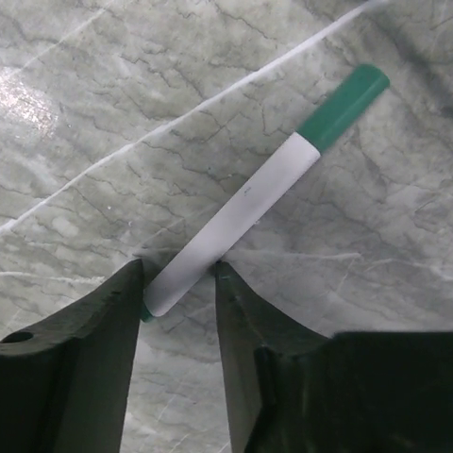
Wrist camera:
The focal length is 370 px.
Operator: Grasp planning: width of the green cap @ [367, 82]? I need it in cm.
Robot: 1.2 cm
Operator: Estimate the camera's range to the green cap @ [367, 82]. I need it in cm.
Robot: 12.2 cm
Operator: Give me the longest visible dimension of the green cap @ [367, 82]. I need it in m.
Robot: 0.032 m
